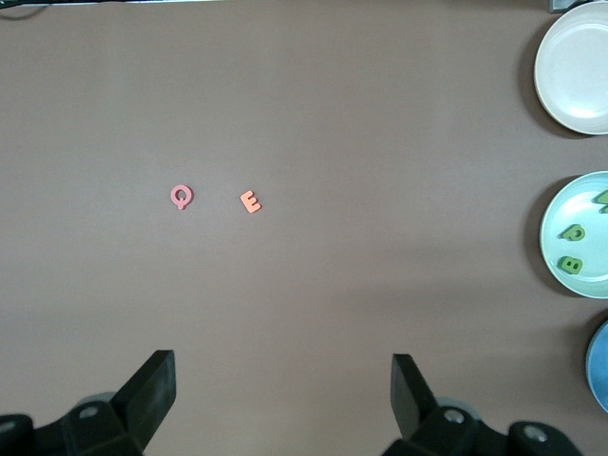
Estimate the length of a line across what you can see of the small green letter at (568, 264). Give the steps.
Physical size ~ 3.4 cm
Edge pixels: (559, 262), (581, 268)
Apparent size = sqrt((581 - 559)**2 + (268 - 262)**2) = 23 px
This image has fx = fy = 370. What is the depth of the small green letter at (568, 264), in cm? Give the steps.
Depth = focal length * physical size / apparent size = 370 * 3.4 / 23 = 54.7 cm
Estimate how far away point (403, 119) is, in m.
0.582
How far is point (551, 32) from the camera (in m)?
0.561
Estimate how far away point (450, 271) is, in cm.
59.1
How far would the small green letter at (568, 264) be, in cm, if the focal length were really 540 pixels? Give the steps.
Depth = focal length * physical size / apparent size = 540 * 3.4 / 23 = 79.8 cm
